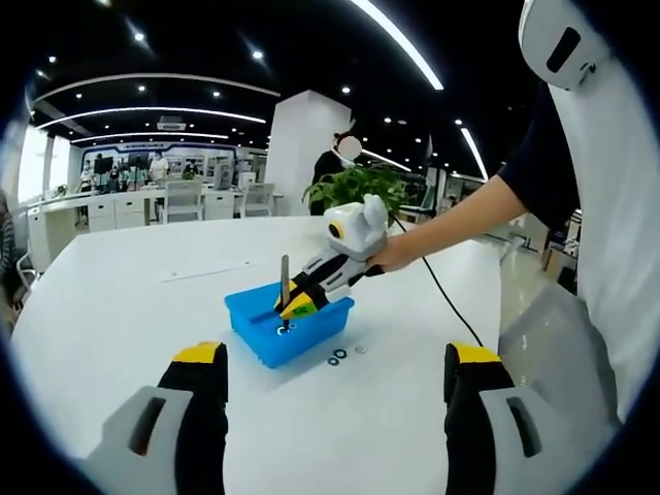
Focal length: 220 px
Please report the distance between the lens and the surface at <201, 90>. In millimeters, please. 2779
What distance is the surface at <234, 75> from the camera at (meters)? 2.465
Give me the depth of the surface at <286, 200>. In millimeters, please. 3249
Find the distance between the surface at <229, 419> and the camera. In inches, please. 5.9
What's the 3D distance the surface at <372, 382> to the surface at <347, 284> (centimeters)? 13.4
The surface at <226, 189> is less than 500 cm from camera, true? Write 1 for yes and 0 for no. 1
